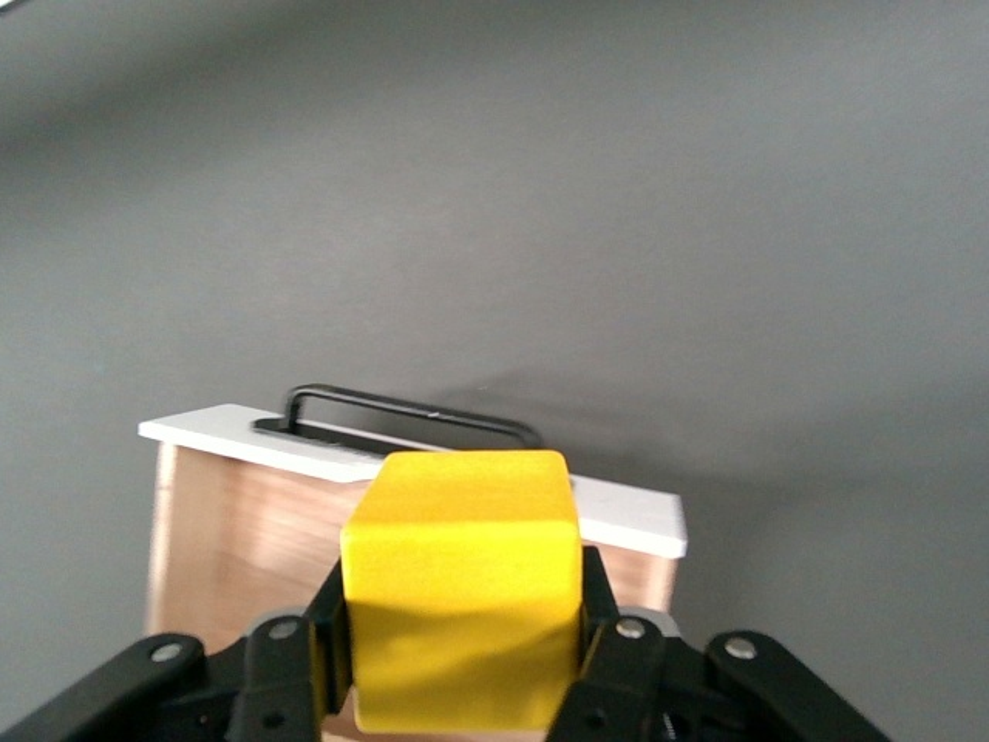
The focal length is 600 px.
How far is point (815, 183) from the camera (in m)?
0.421
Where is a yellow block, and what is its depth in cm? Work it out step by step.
Pixel: (461, 541)
Endpoints: (345, 591), (580, 591)
Size in the image = 580 - 345 = 235 px
Real size ≈ 5.0 cm
Depth = focal length * real size / size in the image = 600 * 5.0 / 235 = 12.8 cm
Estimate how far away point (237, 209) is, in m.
0.525
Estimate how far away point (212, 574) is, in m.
0.430
